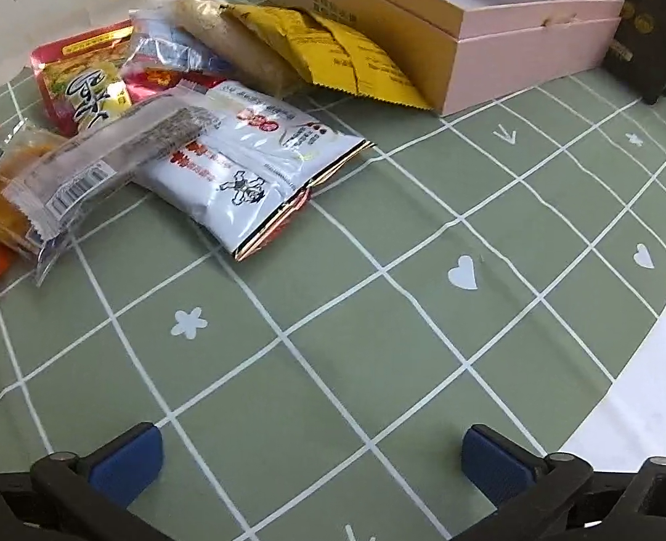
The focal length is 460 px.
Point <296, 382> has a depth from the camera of 15.8 centimeters.
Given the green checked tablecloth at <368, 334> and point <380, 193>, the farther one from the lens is point <380, 193>.
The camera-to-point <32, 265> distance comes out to 18.2 centimeters.
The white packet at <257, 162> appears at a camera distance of 19.2 centimeters.
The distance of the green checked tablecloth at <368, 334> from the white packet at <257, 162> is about 8.6 centimeters.
